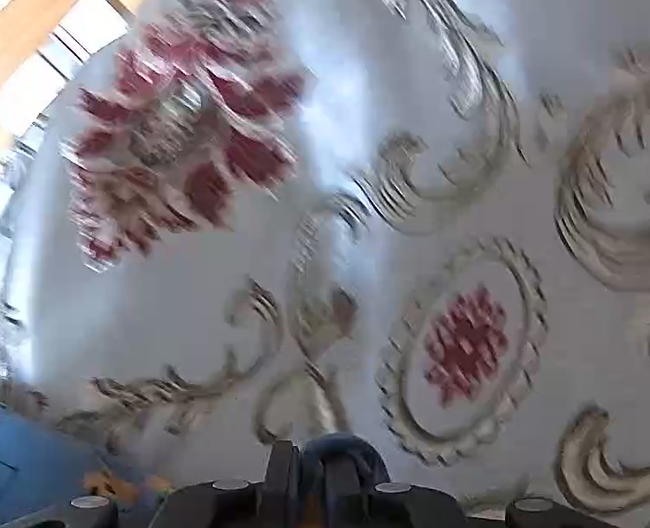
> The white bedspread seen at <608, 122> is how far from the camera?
24 cm
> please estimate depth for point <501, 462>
20 cm
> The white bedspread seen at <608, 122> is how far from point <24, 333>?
29 cm
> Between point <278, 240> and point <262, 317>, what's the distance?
3 cm
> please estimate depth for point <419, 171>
29 cm
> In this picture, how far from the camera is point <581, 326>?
21 cm
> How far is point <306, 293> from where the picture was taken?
27 cm
